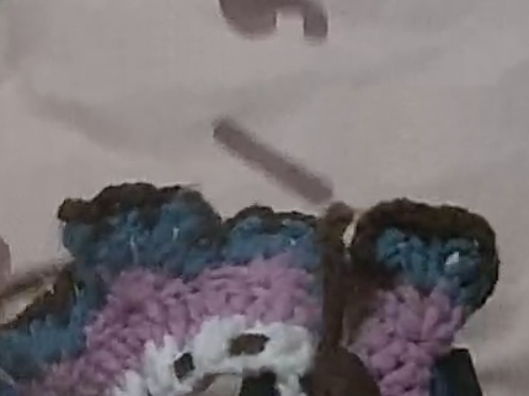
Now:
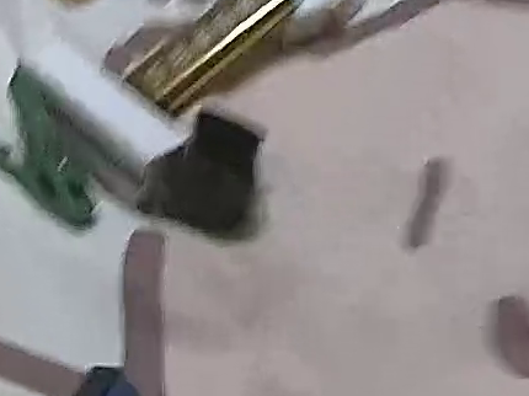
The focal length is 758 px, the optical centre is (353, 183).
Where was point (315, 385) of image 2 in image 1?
[74, 87]
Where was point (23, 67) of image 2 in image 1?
out of view
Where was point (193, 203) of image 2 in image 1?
out of view
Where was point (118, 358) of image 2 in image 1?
out of view
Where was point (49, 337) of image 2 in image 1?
out of view
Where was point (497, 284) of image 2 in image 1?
out of view
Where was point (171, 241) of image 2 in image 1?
out of view
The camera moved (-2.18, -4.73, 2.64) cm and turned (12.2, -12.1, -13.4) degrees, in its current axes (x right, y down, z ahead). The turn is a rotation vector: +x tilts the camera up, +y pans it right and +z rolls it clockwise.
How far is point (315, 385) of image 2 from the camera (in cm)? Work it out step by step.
Same point in image 1: (74, 87)
Lens distortion: too large to triangulate
Depth by eye ≈ 19.2 cm
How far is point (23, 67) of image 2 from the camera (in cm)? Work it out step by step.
Same point in image 1: out of view, so can't triangulate
Depth by eye ≈ 22.7 cm
